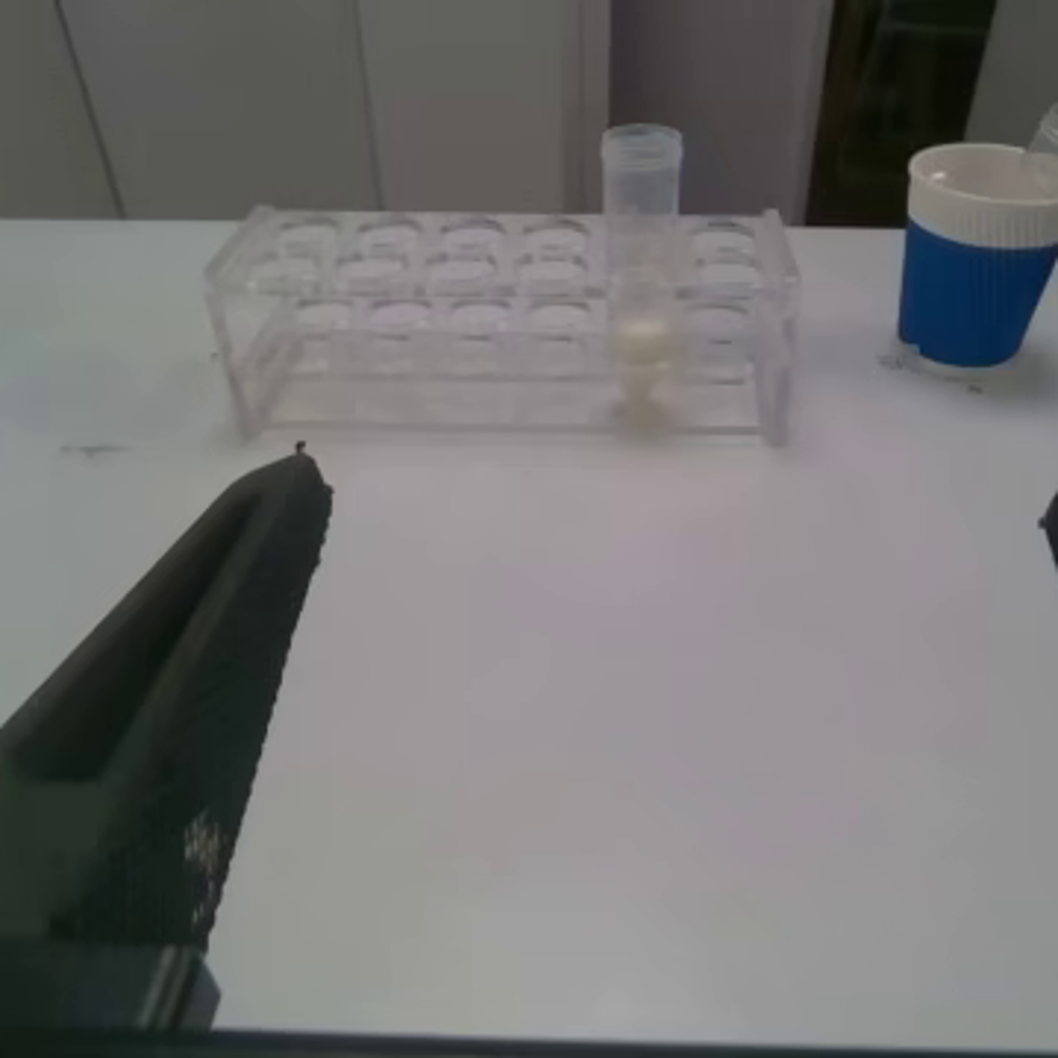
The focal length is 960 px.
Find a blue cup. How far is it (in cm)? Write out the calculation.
Position in the image: (997, 195)
Edges: (986, 368), (1001, 146)
Size in the image = sqrt((1001 - 986)**2 + (368 - 146)**2) = 223 px
Physical size ~ 10.4 cm
Depth = focal length * physical size / size in the image = 960 * 10.4 / 223 = 44.8 cm
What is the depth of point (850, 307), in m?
0.517
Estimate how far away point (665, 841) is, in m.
0.265
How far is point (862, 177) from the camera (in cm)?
257.4
